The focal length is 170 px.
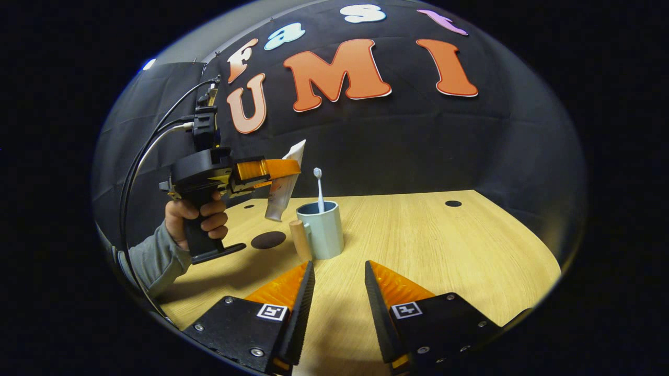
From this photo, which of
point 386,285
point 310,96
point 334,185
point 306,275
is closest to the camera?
point 386,285

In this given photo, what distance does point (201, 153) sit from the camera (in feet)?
0.372

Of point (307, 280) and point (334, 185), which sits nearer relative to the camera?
point (307, 280)

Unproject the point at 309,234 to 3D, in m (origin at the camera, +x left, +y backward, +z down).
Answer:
(0.043, -0.270, 0.079)

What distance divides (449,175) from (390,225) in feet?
1.089

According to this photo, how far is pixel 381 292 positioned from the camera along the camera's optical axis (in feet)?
0.295

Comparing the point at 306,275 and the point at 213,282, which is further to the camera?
the point at 213,282

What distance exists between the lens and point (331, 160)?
611 mm

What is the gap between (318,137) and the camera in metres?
0.579

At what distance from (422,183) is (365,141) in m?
0.263

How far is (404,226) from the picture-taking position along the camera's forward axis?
13.74 inches

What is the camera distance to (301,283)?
0.107 m

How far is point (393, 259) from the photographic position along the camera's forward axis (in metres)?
0.247

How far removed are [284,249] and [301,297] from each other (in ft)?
0.863

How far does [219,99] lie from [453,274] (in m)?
1.165

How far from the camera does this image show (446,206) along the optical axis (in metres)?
0.399

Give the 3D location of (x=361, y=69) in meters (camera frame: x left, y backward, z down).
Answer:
(-0.085, -0.399, -0.453)

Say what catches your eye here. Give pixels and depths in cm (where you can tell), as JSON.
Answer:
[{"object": "sleeve", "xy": [149, 261]}, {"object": "toothbrush", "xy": [319, 188]}, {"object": "cup", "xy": [324, 235], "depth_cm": 27.1}, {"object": "dark coaster", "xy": [268, 240], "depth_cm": 37.1}]
